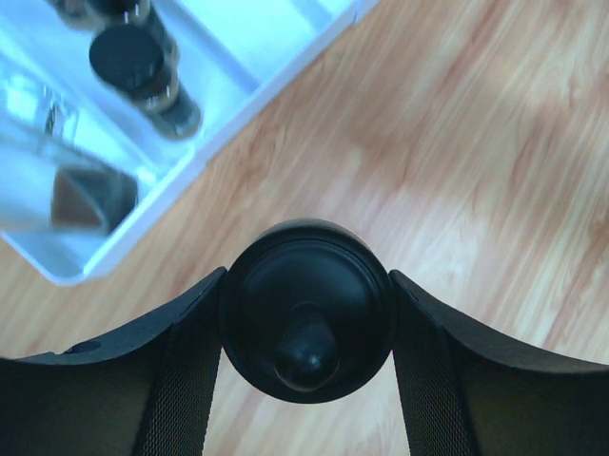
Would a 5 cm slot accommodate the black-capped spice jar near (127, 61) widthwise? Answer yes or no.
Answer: Yes.
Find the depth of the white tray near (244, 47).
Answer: About 31.6 cm.
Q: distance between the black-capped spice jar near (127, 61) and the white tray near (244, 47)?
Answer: About 13.5 cm.
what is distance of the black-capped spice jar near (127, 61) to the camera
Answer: About 20.5 cm.
